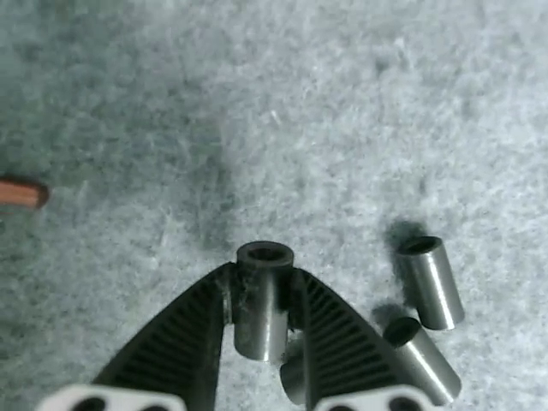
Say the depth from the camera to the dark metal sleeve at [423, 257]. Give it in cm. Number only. 14.6
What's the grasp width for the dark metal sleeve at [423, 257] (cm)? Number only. 1.5
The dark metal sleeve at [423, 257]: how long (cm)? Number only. 3.7
